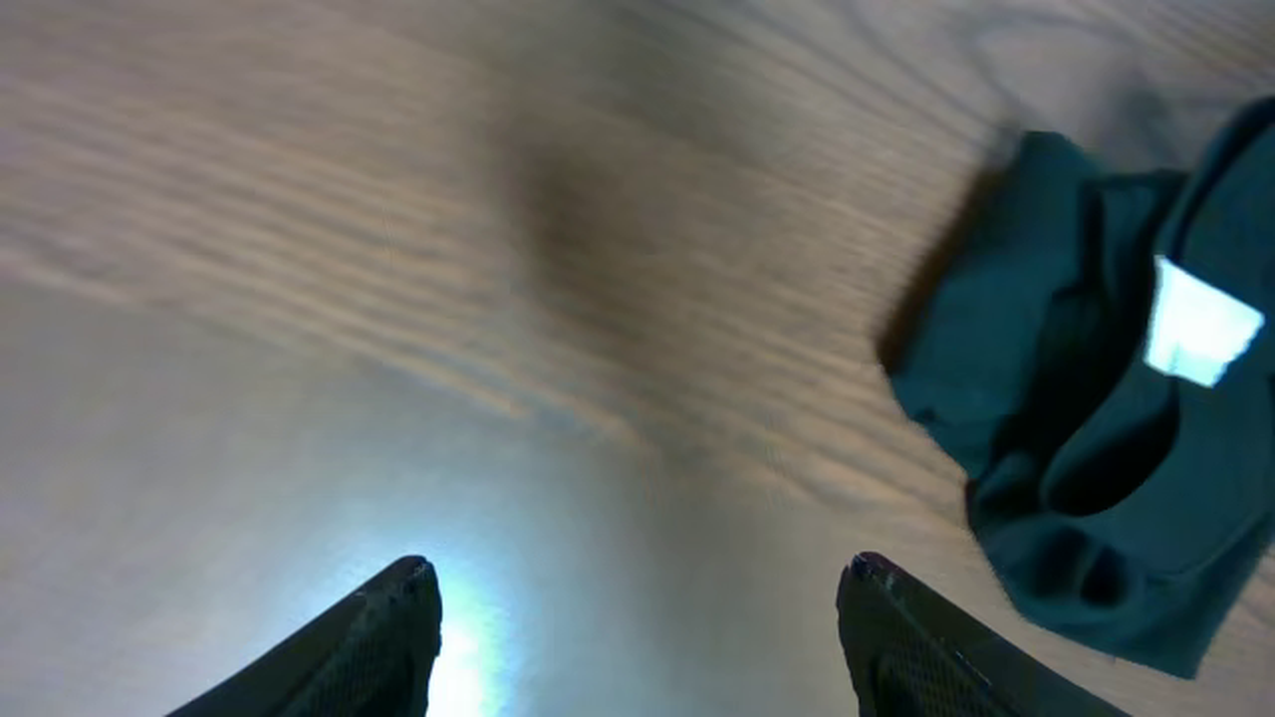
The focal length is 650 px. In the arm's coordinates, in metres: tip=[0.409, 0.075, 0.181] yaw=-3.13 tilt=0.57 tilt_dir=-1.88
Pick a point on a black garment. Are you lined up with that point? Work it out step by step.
Black garment: at (1112, 455)
Where the gripper would land: (552, 470)
Error right in the picture ≈ 0.219 m
Error up in the picture ≈ 0.010 m
Picture right, in the arm's axes = (cos(yaw), sin(yaw)) = (cos(-3.13), sin(-3.13)) = (-1.000, -0.012)
Picture up, in the arm's axes = (-sin(yaw), cos(yaw)) = (0.012, -1.000)
Move = error right × picture right + error up × picture up = 0.219 × (-1.000, -0.012) + 0.010 × (0.012, -1.000) = (-0.219, -0.013) m
Target = tip + move = (0.409, 0.075) + (-0.219, -0.013) = (0.190, 0.062) m
Length of the move = √((-0.219)² + (-0.013)²) = 0.219 m
Lined up (within 0.02 m)? 0.219 ≥ 0.02, so no
